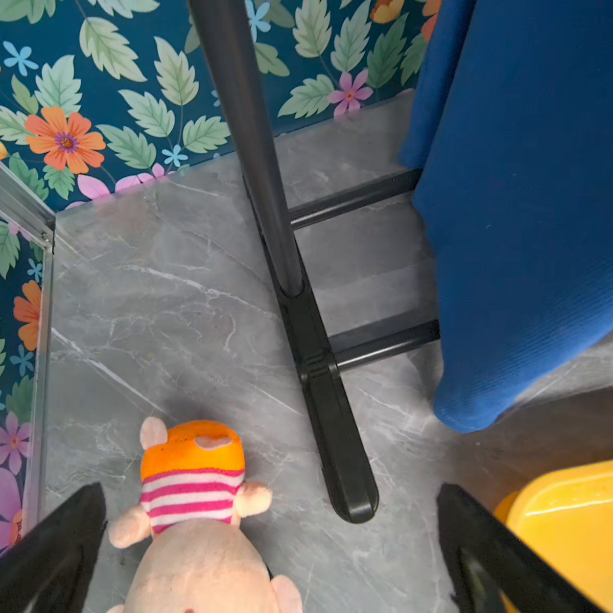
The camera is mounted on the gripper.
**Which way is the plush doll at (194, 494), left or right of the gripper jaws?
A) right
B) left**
B)

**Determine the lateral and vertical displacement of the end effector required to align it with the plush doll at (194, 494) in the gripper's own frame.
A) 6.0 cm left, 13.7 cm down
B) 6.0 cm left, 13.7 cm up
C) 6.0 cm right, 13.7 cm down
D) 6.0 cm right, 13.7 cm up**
A)

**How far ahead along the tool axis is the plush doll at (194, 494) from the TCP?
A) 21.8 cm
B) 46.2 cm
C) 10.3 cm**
C)

